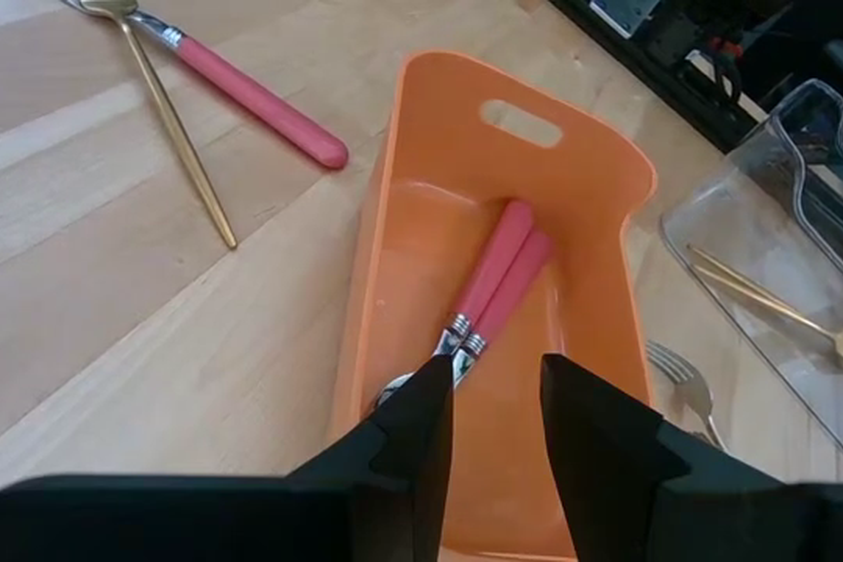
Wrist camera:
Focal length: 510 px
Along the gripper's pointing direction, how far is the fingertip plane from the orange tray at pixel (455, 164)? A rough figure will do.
about 19 cm

